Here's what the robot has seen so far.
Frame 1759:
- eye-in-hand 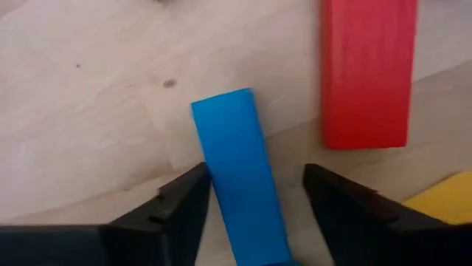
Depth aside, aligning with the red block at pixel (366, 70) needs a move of 3.1 cm right and 4.9 cm up.
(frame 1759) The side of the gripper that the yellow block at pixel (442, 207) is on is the right.
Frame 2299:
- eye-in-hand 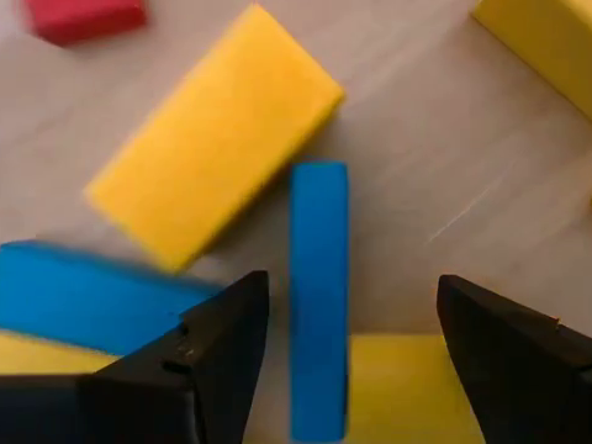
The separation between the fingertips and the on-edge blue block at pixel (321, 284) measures 1.5 cm.
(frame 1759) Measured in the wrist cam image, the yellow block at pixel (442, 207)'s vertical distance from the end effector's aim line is 0.2 cm down.
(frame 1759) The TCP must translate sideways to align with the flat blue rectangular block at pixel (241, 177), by 0.9 cm left.
